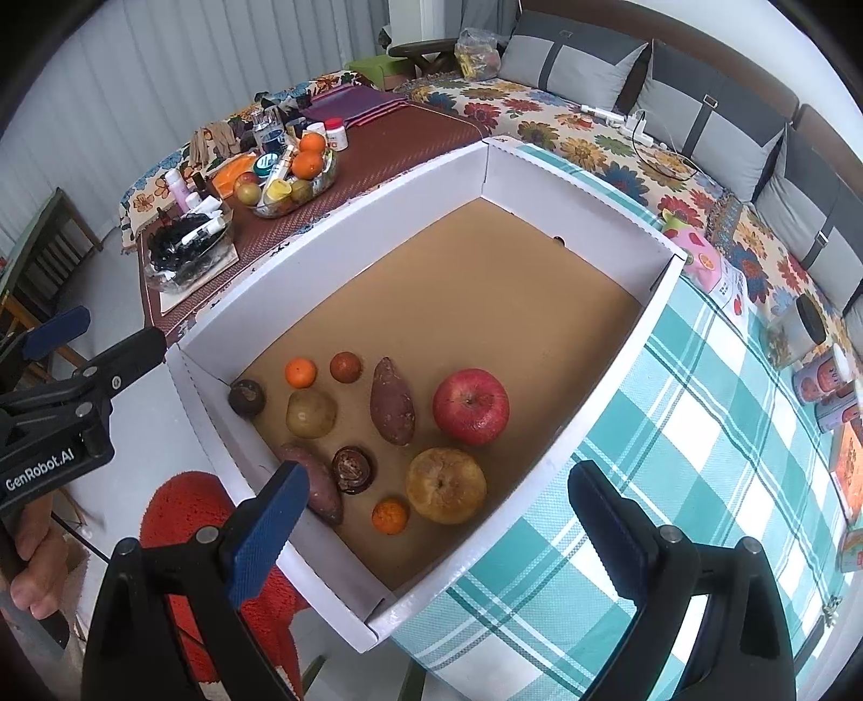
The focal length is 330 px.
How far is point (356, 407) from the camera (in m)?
0.316
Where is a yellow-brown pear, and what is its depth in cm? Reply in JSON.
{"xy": [310, 413], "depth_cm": 27.5}
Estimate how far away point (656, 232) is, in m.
0.300
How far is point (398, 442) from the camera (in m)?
0.276
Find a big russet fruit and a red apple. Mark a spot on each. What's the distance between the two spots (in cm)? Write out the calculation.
Big russet fruit: pixel (445, 484), depth ≈ 23.7 cm
Red apple: pixel (471, 406), depth ≈ 26.1 cm
Gap across the image ≈ 6.0 cm
Depth gap = 26.1 - 23.7 = 2.4 cm
Total distance = √(gap across the image² + depth gap²) = √(6.0² + 2.4²) = 6.5 cm
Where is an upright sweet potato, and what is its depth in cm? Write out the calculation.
Location: (392, 402)
Opposite edges: (369, 406), (412, 398)
Size in pixels = √((412 - 369)² + (406 - 398)²) = 44 px
True size ≈ 3.8 cm
Depth = focal length × true size / size in pixels = 330 × 3.8 / 44 = 28.5 cm
